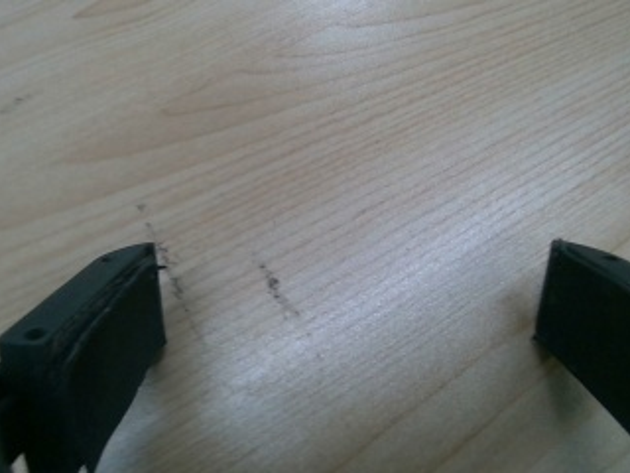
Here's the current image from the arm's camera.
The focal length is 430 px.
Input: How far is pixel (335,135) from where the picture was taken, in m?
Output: 0.121m
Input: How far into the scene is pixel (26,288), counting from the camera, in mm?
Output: 104mm
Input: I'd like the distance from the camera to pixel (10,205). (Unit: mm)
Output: 113mm
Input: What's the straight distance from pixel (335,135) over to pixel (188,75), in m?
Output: 0.051m
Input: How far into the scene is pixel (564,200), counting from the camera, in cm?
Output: 11.2cm
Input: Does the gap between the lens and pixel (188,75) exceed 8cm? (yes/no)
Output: Yes
